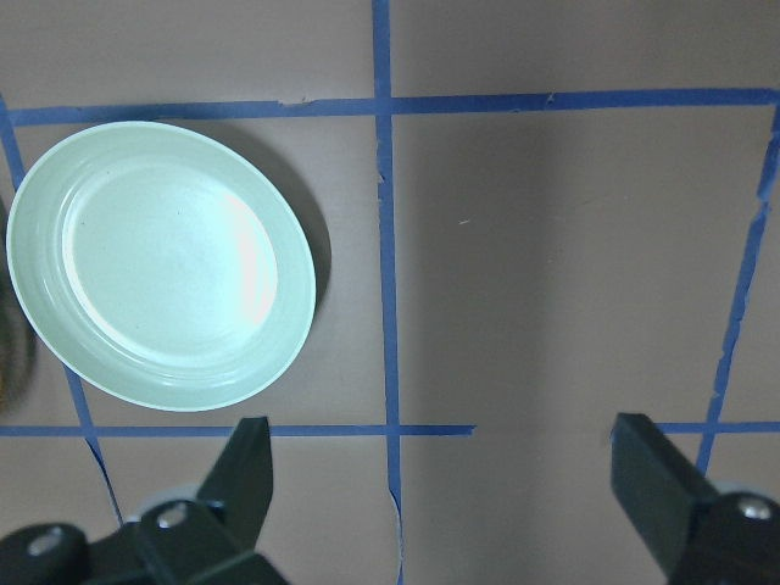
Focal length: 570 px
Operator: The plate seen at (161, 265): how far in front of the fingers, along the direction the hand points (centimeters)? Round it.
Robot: The plate seen at (161, 265): 22 cm.
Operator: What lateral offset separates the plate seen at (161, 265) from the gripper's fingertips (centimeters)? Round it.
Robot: Around 18 cm left.
